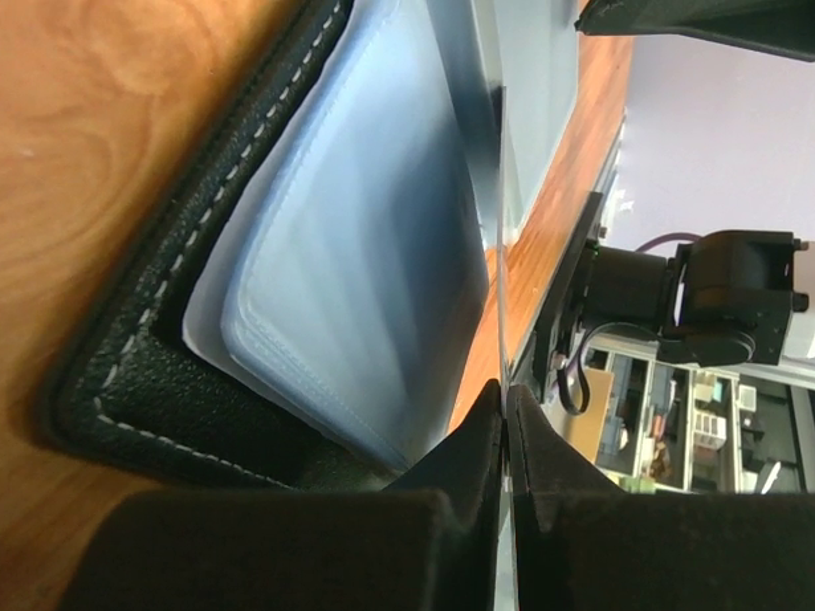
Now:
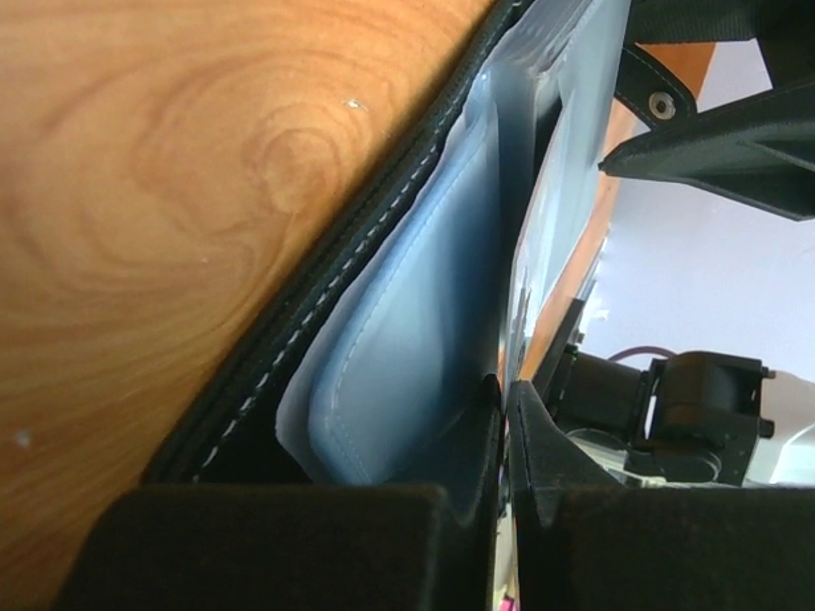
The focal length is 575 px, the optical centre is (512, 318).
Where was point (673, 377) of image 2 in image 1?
[700, 260]
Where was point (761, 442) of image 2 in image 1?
[795, 316]
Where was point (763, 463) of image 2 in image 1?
[800, 338]
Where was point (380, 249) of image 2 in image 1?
[286, 132]
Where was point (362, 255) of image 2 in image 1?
[264, 139]
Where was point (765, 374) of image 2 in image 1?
[797, 246]
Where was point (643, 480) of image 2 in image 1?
[677, 367]
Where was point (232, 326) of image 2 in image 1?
[103, 232]
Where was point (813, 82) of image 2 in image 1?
out of view
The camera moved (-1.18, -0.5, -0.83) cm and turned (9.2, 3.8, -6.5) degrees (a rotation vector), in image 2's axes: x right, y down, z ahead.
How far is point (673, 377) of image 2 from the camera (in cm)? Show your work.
Same point in image 1: (700, 260)
Lens distortion: small
Without the rotation = (700, 260) rotated by (-9.2, -3.8, 6.5) degrees = (659, 372)
Disparity in x = 659 - 673 = -14 px
Pixels from centre = 659 - 512 = 147 px
Depth = (focal length · move right - pixels from centre · move ahead) / disparity = (575 · (-1.18) - 147 · (-0.83)) / (-14) = (-678.5 - (-122.01)) / (-14) = -556.49 / (-14) = 39.7 cm
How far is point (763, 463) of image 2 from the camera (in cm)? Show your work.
Same point in image 1: (800, 338)
Lens distortion: small
Without the rotation = (800, 338) rotated by (-9.2, -3.8, 6.5) degrees = (750, 460)
Disparity in x = 750 - 763 = -13 px
Pixels from centre = 750 - 512 = 238 px
Depth = (focal length · move right - pixels from centre · move ahead) / disparity = (575 · (-1.18) - 238 · (-0.83)) / (-13) = (-678.5 - (-197.54)) / (-13) = -480.96 / (-13) = 37.0 cm
